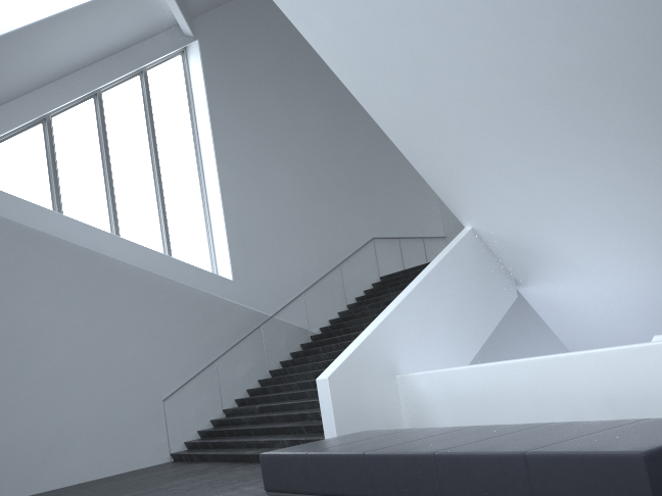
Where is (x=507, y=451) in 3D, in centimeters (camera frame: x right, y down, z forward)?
(136, 158, 694)

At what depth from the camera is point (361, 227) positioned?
81.4 feet

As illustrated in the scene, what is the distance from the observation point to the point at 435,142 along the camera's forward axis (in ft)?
51.8

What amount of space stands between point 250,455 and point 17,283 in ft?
18.5

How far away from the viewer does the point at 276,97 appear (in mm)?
23452

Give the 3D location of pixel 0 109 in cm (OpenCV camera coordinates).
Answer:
(-634, -267, 1793)

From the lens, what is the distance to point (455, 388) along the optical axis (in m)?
13.5

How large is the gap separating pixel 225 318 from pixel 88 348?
352 cm

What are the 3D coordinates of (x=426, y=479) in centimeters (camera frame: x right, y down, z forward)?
(83, 200, 780)

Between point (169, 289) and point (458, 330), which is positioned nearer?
point (458, 330)

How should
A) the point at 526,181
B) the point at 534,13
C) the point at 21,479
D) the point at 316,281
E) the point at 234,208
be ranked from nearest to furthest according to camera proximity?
the point at 534,13, the point at 526,181, the point at 21,479, the point at 234,208, the point at 316,281

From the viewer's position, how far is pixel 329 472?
9240 millimetres

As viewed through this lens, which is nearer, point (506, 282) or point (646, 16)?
point (646, 16)

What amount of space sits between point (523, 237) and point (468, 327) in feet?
6.68

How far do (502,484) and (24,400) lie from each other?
12334 millimetres

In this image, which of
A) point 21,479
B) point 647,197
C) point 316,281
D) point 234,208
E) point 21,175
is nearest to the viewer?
point 647,197

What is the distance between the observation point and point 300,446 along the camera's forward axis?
10575mm

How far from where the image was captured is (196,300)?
20347 millimetres

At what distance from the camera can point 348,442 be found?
10036 mm

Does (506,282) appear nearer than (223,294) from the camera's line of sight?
Yes

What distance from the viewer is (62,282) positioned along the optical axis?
59.5 ft

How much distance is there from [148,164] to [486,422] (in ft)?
36.5

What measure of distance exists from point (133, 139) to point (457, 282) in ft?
27.2
